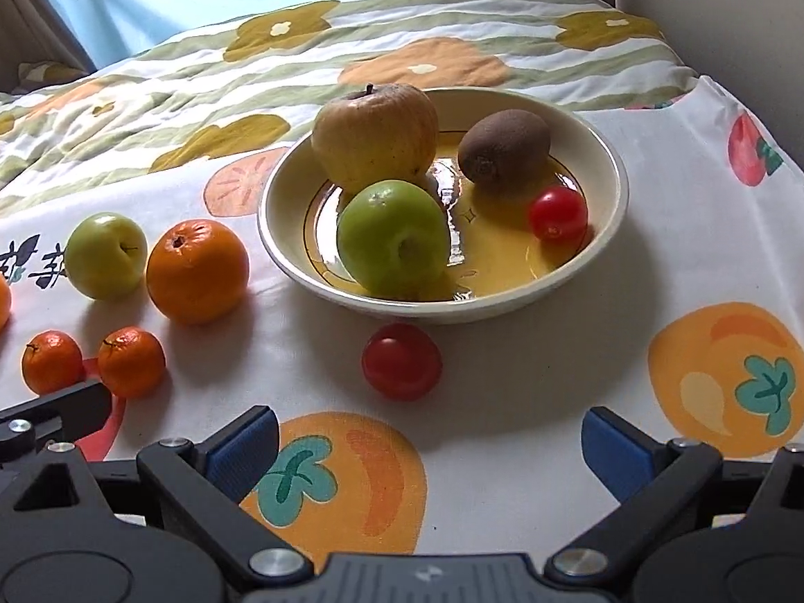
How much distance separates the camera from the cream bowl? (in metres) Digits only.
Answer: 0.252
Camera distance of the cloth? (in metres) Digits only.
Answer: 0.240
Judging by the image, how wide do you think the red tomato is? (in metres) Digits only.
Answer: 0.033
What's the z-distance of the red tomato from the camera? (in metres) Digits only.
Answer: 0.208
